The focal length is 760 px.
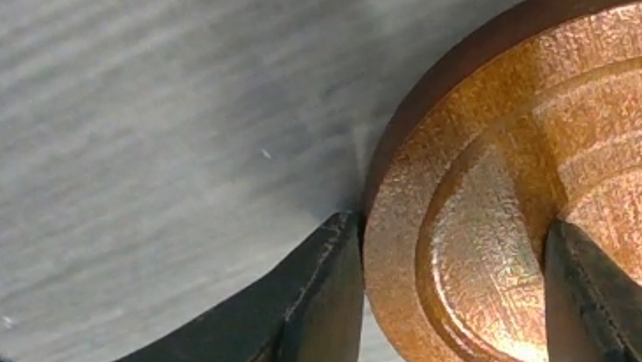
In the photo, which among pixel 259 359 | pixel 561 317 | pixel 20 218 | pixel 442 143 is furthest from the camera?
pixel 20 218

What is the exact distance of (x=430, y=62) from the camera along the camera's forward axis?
0.129 meters

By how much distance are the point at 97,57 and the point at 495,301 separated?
0.085m

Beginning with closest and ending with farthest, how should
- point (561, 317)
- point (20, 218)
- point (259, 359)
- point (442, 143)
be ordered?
point (259, 359) → point (561, 317) → point (442, 143) → point (20, 218)

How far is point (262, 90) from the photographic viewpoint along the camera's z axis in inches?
5.30

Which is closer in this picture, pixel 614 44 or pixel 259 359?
pixel 259 359

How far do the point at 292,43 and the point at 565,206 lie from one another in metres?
0.057

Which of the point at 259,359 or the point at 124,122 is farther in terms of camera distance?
the point at 124,122

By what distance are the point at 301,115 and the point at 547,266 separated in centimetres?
5.0

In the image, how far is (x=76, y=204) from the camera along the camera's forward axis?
0.502 feet

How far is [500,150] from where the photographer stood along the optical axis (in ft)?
0.416

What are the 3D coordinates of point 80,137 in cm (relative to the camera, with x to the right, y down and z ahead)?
(-4.1, -0.8, 14.3)

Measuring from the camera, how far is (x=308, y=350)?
94 millimetres

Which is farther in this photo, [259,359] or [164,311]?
[164,311]

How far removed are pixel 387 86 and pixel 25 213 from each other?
7.3cm

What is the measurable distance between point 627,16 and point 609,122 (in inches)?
0.80

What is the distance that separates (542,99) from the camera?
0.393 feet

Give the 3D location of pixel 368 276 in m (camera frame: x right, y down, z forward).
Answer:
(0.009, 0.018, 0.146)

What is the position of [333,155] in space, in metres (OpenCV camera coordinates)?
(0.003, -0.005, 0.142)

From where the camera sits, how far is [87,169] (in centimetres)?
14.7

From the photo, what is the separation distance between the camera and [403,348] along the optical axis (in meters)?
0.158

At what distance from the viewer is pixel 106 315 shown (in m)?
0.171

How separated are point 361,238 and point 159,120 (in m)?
0.042
